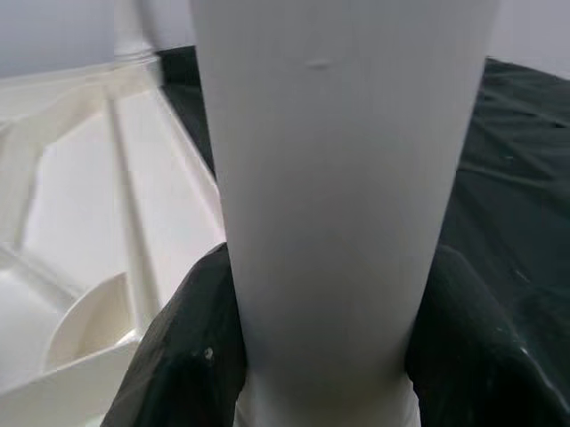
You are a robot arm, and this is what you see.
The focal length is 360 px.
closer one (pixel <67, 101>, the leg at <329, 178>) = The leg at <329, 178>
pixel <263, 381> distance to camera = 0.07 m
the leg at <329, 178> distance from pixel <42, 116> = 0.36 m
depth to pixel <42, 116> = 0.32 m
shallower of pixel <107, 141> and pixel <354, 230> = Pixel <354, 230>
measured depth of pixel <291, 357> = 0.06 m
